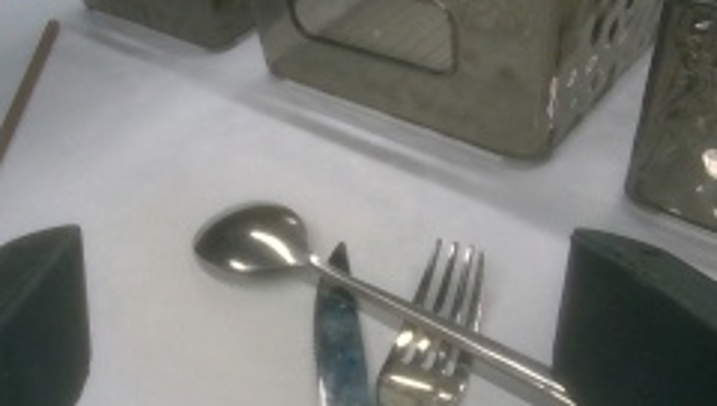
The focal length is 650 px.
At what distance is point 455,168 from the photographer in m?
0.264

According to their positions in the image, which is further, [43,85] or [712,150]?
[43,85]

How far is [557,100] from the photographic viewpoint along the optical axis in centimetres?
24.4

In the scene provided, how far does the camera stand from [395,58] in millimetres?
265

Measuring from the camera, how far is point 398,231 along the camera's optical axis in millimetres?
243

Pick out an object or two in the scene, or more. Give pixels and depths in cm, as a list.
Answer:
- spoon [258,237]: 24.7 cm

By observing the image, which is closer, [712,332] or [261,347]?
[712,332]

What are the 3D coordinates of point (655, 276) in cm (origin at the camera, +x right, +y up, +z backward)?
(3.7, -0.9, -8.8)

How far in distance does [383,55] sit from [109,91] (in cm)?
16.5

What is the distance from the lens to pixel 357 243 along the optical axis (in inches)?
9.46

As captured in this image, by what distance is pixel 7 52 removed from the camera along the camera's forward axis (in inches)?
15.63

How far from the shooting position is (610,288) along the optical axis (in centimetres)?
9.2

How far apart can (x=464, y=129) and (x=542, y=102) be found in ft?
0.115

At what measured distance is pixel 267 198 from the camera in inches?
10.40

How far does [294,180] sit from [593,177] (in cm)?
11.3

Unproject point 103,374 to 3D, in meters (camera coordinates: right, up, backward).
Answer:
(-0.086, -0.058, -0.208)

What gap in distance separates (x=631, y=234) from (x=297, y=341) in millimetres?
116

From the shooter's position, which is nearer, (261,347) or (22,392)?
(22,392)
